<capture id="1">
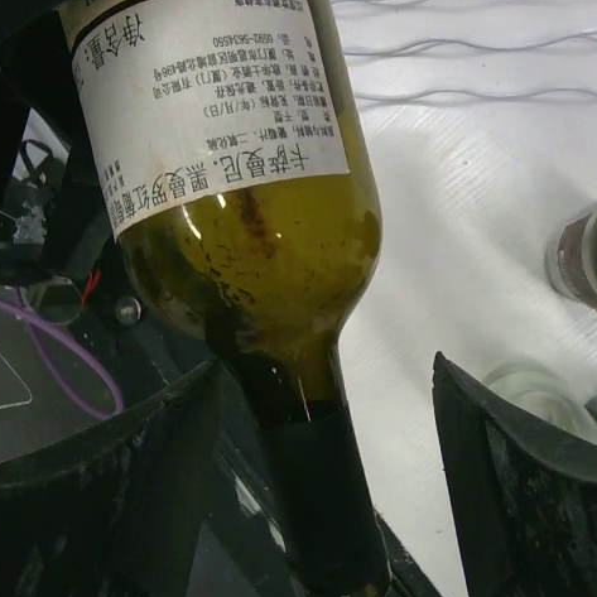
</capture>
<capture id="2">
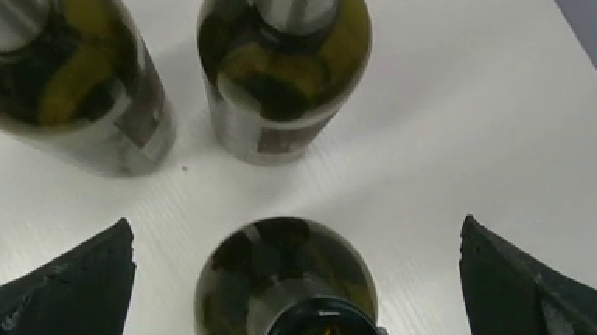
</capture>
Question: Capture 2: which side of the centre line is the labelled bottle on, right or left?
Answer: Left.

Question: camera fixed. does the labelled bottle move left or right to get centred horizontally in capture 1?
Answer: Left.

